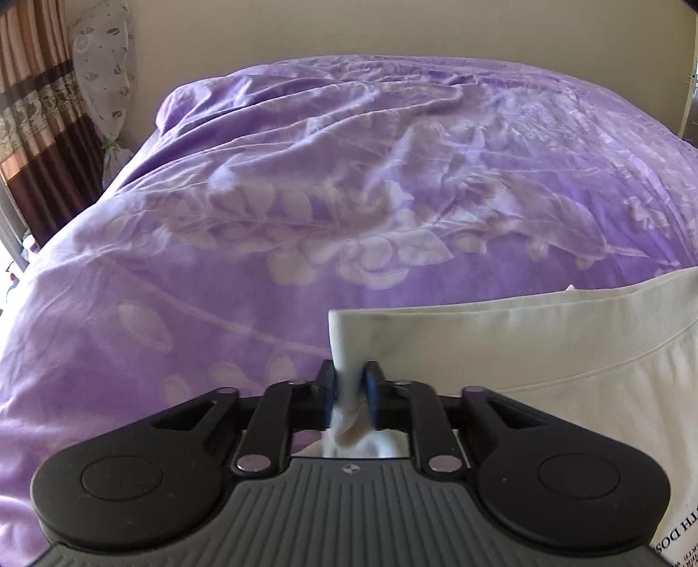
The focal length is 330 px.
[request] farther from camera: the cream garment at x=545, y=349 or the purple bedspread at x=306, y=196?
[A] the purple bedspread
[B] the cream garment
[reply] A
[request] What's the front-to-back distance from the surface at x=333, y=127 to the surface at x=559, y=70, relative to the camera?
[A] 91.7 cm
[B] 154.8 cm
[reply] A
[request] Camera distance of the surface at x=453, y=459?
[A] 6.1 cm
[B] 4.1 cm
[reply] A
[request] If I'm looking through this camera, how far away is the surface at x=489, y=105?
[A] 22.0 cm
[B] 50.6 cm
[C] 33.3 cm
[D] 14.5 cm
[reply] B
